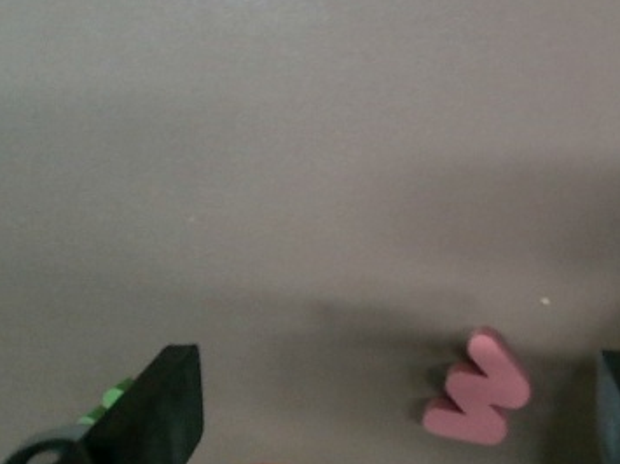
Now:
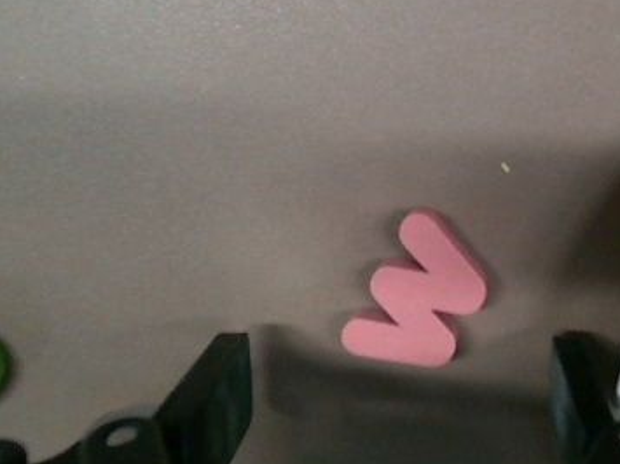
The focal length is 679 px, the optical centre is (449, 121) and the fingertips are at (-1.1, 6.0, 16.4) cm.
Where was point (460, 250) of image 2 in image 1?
[512, 361]
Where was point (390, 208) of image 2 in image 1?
[458, 326]
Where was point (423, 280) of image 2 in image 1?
[484, 383]
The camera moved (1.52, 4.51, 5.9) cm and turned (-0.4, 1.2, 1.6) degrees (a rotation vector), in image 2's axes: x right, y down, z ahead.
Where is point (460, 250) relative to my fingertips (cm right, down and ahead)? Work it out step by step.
Same point in image 1: (512, 361)
Lens distortion: small
With the camera's turn undone = (512, 361) rotated by (0.4, -1.2, -1.6) degrees = (504, 354)
Disparity in y = 354 - 250 = 104 px
Pixels from centre = 354 - 121 = 233 px
Depth = (focal length × move down - pixels from centre × move ahead) / disparity = (679 × 4.51 - 233 × 5.9) / 104 = (3062.29 - 1374.7) / 104 = 1687.59 / 104 = 16.2 cm
Right of the camera = (x - centre x) × depth / focal length = (460 - 449) × 16.2 / 679 = 0.3 cm
Down from the camera = (y - centre y) × depth / focal length = (250 - 121) × 16.2 / 679 = 3.1 cm
From the fingertips = (right, down, depth) - fingertips = (0.3, 3.1, 16.2) - (-1.1, 6.0, 16.4) = (1.4, -2.9, -0.2) cm
If I closed now, would that point be between the fingertips? no
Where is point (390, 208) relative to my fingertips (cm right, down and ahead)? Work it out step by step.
Same point in image 1: (458, 326)
Lens distortion: small
With the camera's turn undone = (458, 326) rotated by (0.4, -1.2, -1.6) degrees = (449, 321)
Disparity in y = 321 - 208 = 113 px
Pixels from centre = 321 - 121 = 200 px
Depth = (focal length × move down - pixels from centre × move ahead) / disparity = (679 × 4.51 - 200 × 5.9) / 113 = (3062.29 - 1180) / 113 = 1882.29 / 113 = 16.7 cm
Right of the camera = (x - centre x) × depth / focal length = (390 - 449) × 16.7 / 679 = -1.5 cm
Down from the camera = (y - centre y) × depth / focal length = (208 - 121) × 16.7 / 679 = 2.1 cm
From the fingertips = (right, down, depth) - fingertips = (-1.5, 2.1, 16.7) - (-1.1, 6.0, 16.4) = (-0.4, -3.9, 0.3) cm
If I closed now, would that point be between the fingertips? no
